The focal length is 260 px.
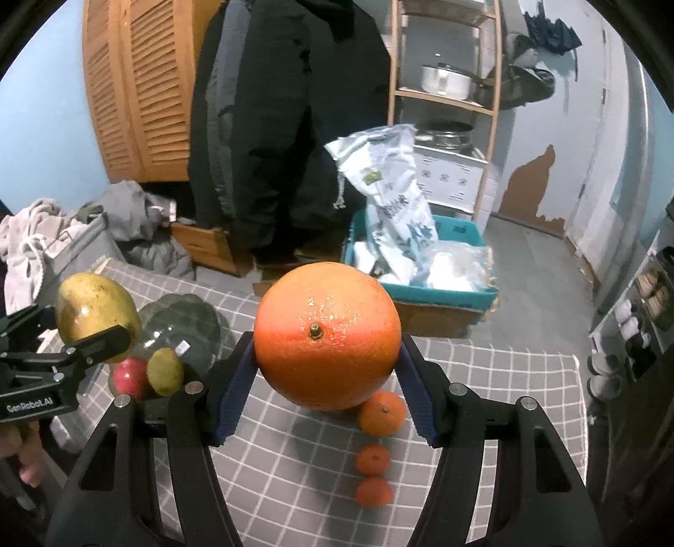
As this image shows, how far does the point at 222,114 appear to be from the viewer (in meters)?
0.489

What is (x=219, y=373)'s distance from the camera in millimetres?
78

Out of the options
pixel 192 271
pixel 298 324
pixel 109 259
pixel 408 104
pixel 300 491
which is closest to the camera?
pixel 298 324

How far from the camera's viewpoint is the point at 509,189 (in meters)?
1.245

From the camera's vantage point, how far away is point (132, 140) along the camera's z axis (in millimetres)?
697

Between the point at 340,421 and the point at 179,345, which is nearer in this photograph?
the point at 340,421

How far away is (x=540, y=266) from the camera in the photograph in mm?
1065

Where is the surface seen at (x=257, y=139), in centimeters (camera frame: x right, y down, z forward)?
(-14.5, -28.0, 48.5)

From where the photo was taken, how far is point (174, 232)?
963 millimetres

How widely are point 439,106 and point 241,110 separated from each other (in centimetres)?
70.6

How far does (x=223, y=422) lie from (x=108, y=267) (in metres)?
0.731

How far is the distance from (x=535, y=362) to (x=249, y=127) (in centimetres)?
71.8

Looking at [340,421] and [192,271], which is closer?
[340,421]

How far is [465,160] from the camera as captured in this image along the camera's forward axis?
572 millimetres

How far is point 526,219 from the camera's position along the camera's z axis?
130.6 cm

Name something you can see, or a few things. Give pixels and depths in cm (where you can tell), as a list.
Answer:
- red apple (129, 377): 29.2 cm
- small yellow-green fruit (165, 373): 30.9 cm
- large orange (327, 342): 8.8 cm
- dark glass plate (198, 320)

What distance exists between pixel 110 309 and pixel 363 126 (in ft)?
2.027

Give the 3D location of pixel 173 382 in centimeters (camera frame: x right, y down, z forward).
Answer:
(-22.4, 16.2, 30.9)
